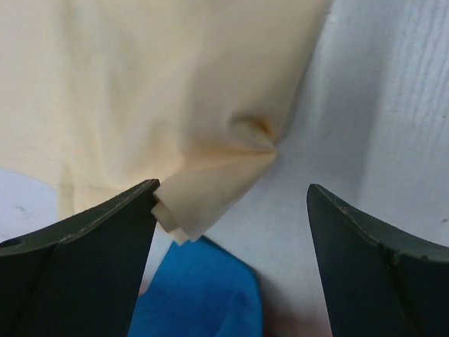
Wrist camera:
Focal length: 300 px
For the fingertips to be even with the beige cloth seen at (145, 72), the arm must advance 2.3 in.
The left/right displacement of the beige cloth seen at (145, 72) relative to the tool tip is 1.9 in to the left.
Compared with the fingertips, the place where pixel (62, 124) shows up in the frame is higher.
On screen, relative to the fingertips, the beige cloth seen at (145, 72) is higher.
